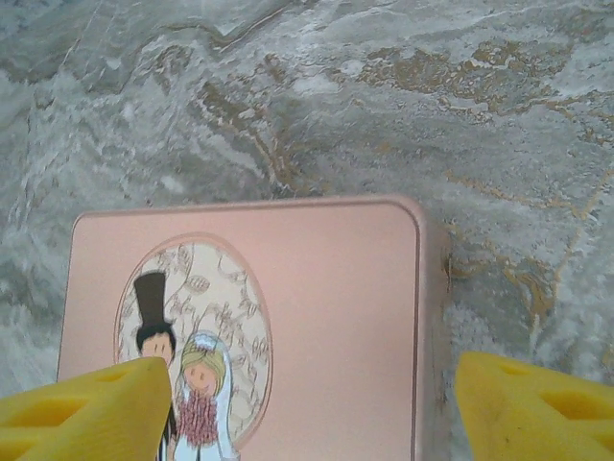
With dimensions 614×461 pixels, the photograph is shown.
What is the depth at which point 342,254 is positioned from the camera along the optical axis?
0.160 meters

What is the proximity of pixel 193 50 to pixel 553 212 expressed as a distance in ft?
1.061

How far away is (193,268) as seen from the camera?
0.201 m

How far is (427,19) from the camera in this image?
24.2 cm

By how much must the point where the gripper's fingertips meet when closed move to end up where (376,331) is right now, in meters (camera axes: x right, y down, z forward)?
(0.026, 0.005, 0.057)

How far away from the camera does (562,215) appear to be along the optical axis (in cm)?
19.6

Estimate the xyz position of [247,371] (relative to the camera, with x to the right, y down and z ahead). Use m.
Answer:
(-0.029, 0.067, 0.178)

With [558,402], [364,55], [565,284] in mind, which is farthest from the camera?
[364,55]

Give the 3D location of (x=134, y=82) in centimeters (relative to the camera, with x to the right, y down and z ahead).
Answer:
(-18.0, -15.5, 38.6)

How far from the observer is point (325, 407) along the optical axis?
0.157 metres

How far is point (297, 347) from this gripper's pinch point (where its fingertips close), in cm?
7.5

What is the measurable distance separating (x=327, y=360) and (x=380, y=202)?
0.231 feet

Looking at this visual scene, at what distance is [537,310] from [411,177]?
0.338ft

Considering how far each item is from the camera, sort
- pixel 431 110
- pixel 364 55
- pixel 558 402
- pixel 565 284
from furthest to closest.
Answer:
pixel 364 55 → pixel 431 110 → pixel 565 284 → pixel 558 402

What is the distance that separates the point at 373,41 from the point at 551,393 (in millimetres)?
249

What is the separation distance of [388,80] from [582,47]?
107 millimetres

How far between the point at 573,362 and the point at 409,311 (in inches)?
4.31

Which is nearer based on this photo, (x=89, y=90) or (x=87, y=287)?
(x=87, y=287)

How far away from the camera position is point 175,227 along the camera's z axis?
21.1cm

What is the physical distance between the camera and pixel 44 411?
0.233ft

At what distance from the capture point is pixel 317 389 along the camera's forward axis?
15.9 cm

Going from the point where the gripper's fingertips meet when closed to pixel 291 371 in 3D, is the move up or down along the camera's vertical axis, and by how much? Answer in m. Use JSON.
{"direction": "down", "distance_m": 0.027}

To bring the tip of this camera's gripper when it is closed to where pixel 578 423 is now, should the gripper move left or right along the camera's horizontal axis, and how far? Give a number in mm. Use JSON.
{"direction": "right", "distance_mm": 43}

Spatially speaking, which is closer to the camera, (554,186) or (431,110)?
(554,186)

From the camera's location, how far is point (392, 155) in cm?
24.4

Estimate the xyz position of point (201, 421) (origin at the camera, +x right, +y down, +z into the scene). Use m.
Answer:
(-0.054, 0.096, 0.188)

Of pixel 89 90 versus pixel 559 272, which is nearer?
pixel 559 272
